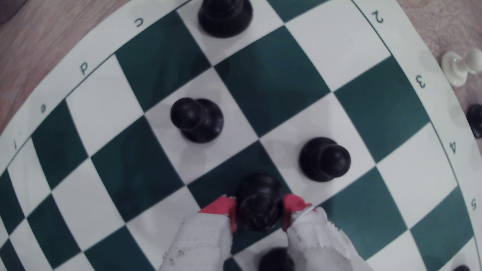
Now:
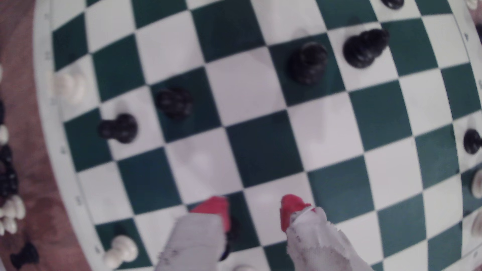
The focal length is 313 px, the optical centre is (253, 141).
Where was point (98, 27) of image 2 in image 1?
[23, 260]
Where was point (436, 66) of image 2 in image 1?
[403, 231]
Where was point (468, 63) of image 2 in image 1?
[456, 189]
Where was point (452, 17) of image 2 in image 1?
[429, 129]
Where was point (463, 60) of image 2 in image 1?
[447, 192]
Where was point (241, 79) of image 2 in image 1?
out of view
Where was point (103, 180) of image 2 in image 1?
out of view
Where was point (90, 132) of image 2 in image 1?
out of view
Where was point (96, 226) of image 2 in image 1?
out of view
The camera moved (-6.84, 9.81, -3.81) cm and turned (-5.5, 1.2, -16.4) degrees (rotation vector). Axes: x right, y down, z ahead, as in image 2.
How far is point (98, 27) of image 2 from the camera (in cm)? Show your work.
Same point in image 1: (23, 260)
Lens distortion: too large to triangulate
Depth: about 17.1 cm
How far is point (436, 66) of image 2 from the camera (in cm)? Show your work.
Same point in image 1: (403, 231)
Lens distortion: too large to triangulate
Depth: about 16.7 cm
